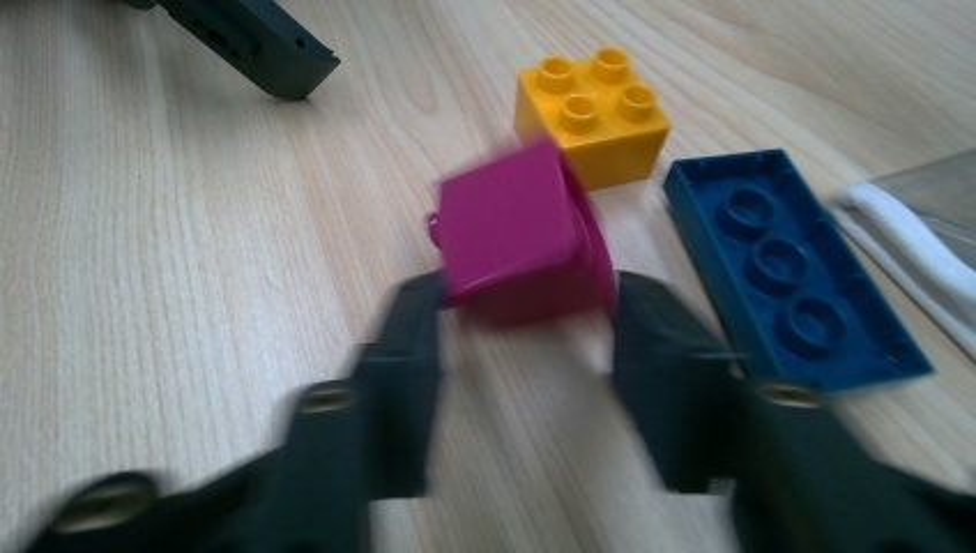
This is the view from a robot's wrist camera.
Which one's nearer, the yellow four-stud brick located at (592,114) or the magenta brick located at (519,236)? the magenta brick
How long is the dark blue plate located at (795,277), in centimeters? 6.2 centimeters
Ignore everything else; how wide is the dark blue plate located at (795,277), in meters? 0.034 meters
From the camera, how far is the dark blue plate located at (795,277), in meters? 0.115 meters
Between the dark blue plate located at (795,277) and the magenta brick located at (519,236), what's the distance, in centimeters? 7.2 centimeters
